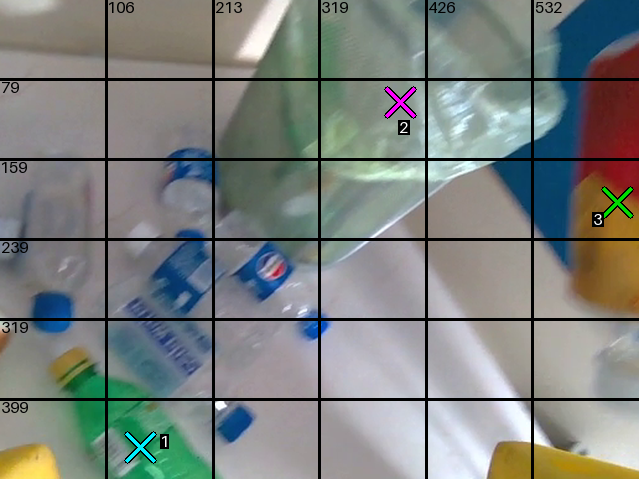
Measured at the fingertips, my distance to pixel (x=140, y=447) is 26.4 cm.
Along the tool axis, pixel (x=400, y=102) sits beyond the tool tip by 31.9 cm.
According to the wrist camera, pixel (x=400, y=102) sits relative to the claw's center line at 4.0 cm up.
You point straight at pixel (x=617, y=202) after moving 11.9 cm right and 2.7 cm up.
